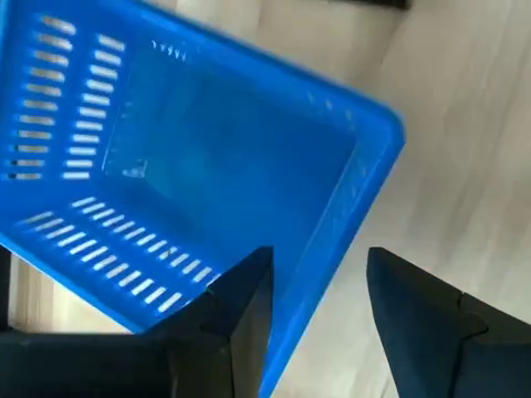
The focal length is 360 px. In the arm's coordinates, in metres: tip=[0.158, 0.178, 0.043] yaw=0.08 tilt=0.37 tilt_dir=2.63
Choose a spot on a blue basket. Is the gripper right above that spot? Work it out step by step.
Blue basket: at (173, 154)
Going straight down, the gripper lands at: (330, 260)
Offset right in the picture: about -0.095 m
Offset up in the picture: about 0.034 m
Picture right, in the arm's axes = (cos(yaw), sin(yaw)) = (cos(0.08), sin(0.08)) = (0.997, 0.080)
Picture up, in the arm's axes = (-sin(yaw), cos(yaw)) = (-0.080, 0.997)
Move = offset right * picture right + offset up * picture up = -0.095 * (0.997, 0.080) + 0.034 * (-0.080, 0.997) = (-0.097, 0.026) m
Target = tip + move = (0.158, 0.178) + (-0.097, 0.026) = (0.061, 0.204) m
Length of the move = sqrt((-0.097)^2 + 0.026^2) = 0.100 m
Lined up (within 0.02 m)? 0.100 >= 0.02, so no
